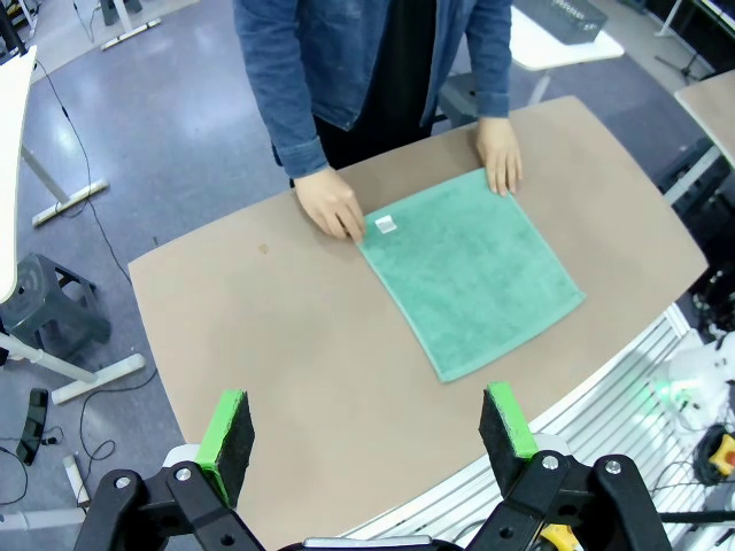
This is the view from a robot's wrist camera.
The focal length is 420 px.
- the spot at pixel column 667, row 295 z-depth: 76.2 centimeters.
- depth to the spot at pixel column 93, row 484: 129.5 centimeters.
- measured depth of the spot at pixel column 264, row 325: 69.2 centimeters.
